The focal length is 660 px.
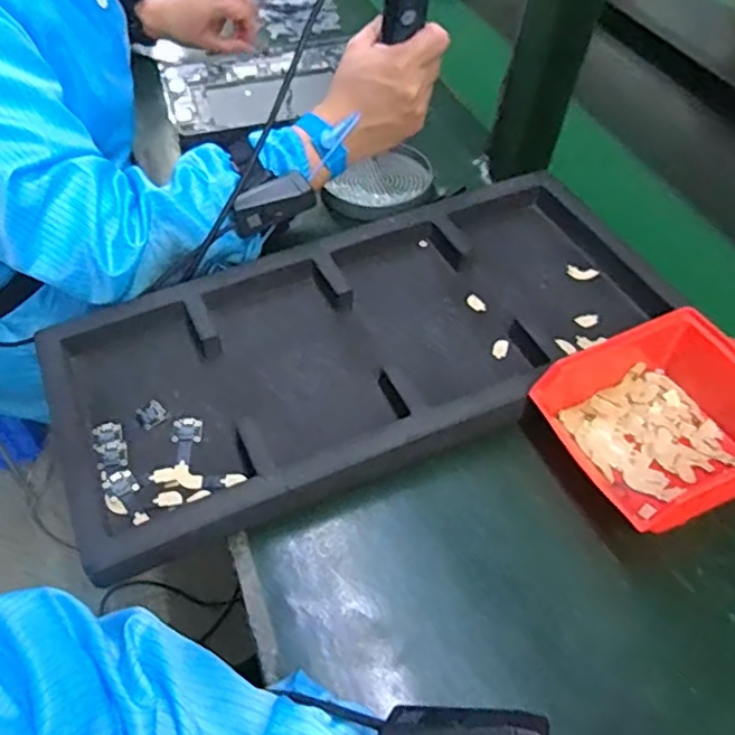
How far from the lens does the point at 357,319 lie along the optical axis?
55.2 centimetres

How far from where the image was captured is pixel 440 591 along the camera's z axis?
427 mm

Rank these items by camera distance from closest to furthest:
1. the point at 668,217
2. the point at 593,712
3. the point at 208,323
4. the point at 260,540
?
the point at 593,712 → the point at 260,540 → the point at 208,323 → the point at 668,217

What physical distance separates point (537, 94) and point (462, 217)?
124 mm

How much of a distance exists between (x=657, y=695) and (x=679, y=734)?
0.070ft

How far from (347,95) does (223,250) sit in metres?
0.180

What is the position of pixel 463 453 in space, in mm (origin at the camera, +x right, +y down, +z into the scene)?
(70, 64, 493)

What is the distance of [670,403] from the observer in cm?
51.4

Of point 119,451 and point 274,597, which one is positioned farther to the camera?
point 119,451

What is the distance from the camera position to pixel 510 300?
0.570 metres

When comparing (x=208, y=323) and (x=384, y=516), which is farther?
(x=208, y=323)

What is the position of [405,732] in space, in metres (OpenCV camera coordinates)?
(0.016, 0.162, 0.294)

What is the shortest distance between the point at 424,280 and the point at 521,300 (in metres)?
0.084

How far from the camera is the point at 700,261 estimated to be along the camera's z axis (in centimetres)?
79.4

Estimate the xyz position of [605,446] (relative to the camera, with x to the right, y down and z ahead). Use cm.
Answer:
(17.2, 5.8, 49.6)

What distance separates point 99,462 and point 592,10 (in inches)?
20.79

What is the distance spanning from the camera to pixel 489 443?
500 millimetres

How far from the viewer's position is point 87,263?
51.2 cm

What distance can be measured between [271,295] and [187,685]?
33.2 centimetres

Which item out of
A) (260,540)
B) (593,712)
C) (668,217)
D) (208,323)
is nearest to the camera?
(593,712)

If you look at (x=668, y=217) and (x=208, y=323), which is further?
(x=668, y=217)

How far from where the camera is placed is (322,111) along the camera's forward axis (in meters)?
0.616

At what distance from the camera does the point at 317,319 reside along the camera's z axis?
554mm
